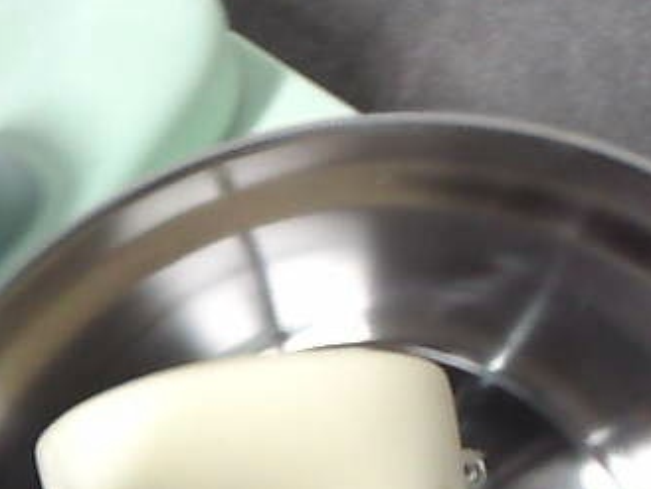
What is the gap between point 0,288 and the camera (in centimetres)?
11.8

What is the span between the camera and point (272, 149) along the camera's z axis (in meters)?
0.124

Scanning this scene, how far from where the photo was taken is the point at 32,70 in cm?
18.9

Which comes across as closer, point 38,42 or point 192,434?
point 192,434

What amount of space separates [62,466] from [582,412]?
0.287ft

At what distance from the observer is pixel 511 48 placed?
286mm

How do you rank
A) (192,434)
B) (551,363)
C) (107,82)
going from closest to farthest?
1. (192,434)
2. (551,363)
3. (107,82)

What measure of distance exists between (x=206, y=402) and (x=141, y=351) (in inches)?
1.34

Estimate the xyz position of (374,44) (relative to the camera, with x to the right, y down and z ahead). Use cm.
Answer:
(1.5, -6.2, 28.7)

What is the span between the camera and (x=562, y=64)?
0.285 meters

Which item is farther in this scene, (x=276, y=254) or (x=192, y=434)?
(x=276, y=254)

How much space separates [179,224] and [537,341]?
61 millimetres

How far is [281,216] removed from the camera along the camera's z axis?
13.2cm

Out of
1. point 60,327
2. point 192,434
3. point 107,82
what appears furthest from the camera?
point 107,82

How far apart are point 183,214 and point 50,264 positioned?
2.0cm

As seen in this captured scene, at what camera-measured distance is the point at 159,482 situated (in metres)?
0.104

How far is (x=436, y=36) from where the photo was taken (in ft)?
0.944

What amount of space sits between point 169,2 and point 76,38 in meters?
0.021

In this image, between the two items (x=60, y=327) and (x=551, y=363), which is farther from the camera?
(x=551, y=363)

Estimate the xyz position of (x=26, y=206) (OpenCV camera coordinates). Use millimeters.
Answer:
(-60, -8, 176)

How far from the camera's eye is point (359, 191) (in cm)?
13.1

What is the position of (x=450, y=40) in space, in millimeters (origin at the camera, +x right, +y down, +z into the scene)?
(38, -63, 287)
